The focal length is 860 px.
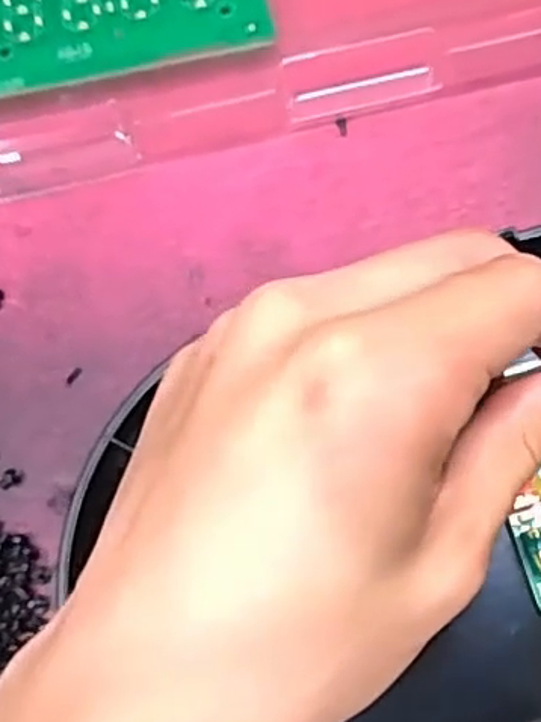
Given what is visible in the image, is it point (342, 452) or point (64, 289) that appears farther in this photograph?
point (64, 289)

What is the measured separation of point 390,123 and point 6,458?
0.522 feet

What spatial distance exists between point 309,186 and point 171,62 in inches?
2.36

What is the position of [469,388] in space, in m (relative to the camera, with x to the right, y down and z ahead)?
(0.034, 0.005, 0.140)

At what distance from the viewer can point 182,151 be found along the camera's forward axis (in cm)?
28.3

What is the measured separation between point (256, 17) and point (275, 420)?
19.5 cm

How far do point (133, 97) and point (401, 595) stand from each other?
0.199 metres

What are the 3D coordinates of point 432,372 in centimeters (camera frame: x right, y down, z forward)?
(2.6, 0.2, 13.4)

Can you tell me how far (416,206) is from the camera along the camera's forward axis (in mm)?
273

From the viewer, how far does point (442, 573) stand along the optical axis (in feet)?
0.500

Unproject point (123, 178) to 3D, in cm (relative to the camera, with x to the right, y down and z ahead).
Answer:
(-4.5, -5.7, 28.4)

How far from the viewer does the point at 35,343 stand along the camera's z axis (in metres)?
0.275

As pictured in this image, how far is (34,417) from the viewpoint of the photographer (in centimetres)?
26.8

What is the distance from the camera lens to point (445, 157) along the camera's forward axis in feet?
0.906

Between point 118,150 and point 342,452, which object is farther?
point 118,150

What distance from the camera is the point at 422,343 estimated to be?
0.135 meters

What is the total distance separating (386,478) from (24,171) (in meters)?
0.197

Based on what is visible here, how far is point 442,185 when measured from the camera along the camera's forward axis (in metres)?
0.274

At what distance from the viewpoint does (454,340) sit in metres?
0.138

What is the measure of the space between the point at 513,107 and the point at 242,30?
0.091 m

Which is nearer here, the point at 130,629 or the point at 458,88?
the point at 130,629
